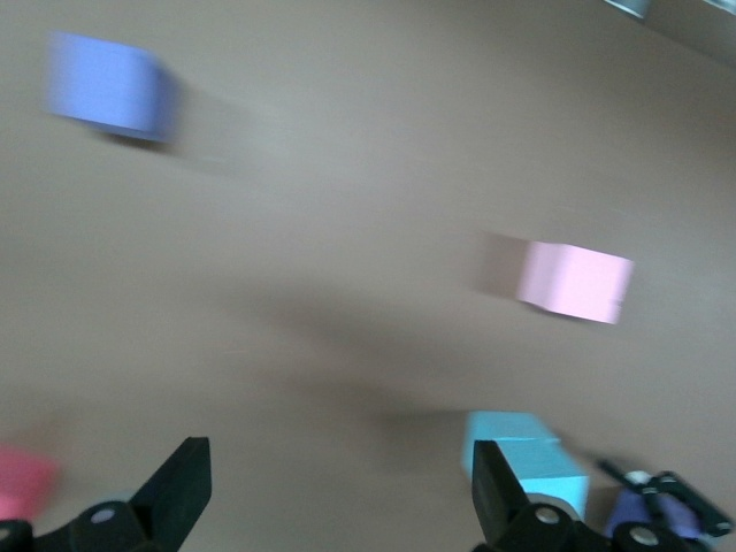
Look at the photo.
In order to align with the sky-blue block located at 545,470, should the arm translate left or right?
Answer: right
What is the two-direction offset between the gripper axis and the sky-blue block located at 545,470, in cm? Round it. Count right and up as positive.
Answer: (15, -11)
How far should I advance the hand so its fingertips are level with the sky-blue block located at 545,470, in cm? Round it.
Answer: 19
